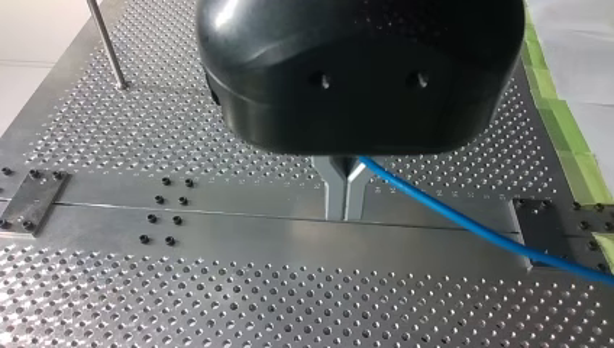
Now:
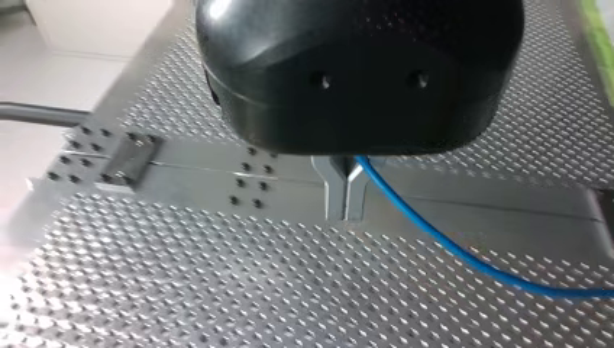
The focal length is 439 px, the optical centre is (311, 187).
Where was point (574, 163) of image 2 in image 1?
[502, 173]
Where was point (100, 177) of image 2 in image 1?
[0, 224]
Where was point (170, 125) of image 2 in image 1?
[79, 158]
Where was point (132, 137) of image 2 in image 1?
[37, 175]
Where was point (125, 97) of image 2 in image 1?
[31, 130]
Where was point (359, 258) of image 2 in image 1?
[276, 295]
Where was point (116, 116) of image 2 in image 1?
[21, 152]
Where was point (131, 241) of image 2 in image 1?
[30, 295]
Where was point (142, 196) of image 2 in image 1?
[44, 242]
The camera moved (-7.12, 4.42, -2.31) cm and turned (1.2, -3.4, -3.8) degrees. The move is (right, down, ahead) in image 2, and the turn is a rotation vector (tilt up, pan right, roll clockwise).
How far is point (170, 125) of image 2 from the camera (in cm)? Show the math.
Same point in image 1: (79, 158)
Lens distortion: small
Corrected for the turn = (79, 158) rotated by (-1.2, 3.4, 3.8) degrees = (114, 154)
Parallax in x = 114 - 170 = -56 px
Pixels from centre = 114 - 311 = -197 px
Depth = (focal length * move right - pixels from centre * move ahead) / parallax = (439 * (-7.12) - (-197) * (-2.31)) / (-56) = (-3125.68 - 455.07) / (-56) = -3580.75 / (-56) = 63.9 cm
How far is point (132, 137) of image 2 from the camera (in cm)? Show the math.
Same point in image 1: (37, 175)
Lens distortion: small
Corrected for the turn = (37, 175) rotated by (-1.2, 3.4, 3.8) degrees = (73, 168)
Parallax in x = 73 - 132 = -59 px
Pixels from centre = 73 - 311 = -238 px
Depth = (focal length * move right - pixels from centre * move ahead) / parallax = (439 * (-7.12) - (-238) * (-2.31)) / (-59) = (-3125.68 - 549.78) / (-59) = -3675.46 / (-59) = 62.3 cm
